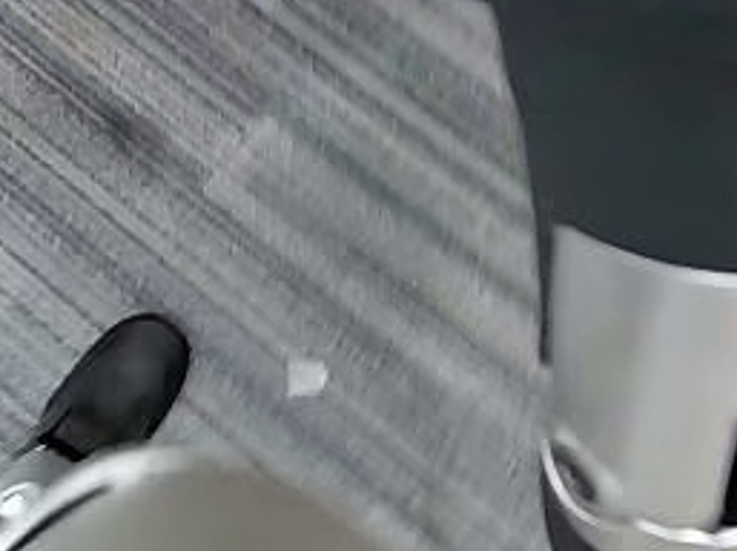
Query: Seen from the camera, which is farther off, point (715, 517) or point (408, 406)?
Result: point (408, 406)
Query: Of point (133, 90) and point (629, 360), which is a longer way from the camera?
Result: point (133, 90)
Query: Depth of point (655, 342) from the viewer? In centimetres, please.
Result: 7.5
